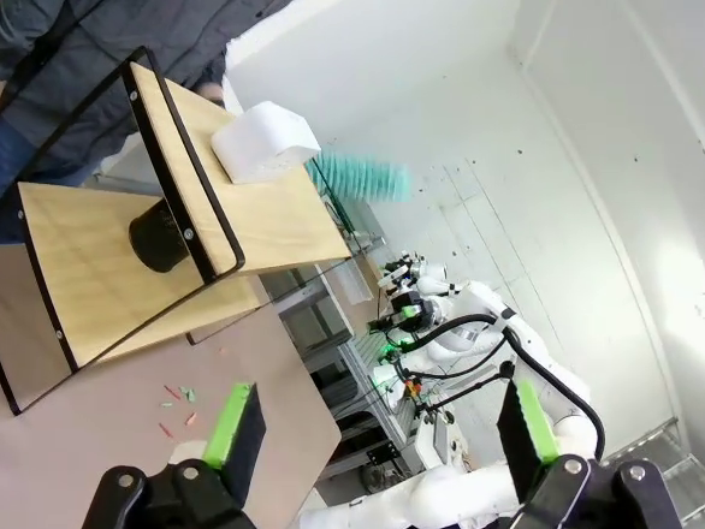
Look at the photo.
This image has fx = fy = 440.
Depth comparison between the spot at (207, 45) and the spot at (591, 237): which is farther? The spot at (591, 237).
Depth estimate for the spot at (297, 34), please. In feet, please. Roughly 6.3 feet.
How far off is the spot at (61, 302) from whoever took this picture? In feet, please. Roughly 1.1 feet.
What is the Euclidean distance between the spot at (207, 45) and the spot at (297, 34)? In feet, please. Roughly 5.0 feet.
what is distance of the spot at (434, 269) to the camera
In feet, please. Roughly 7.1 feet.
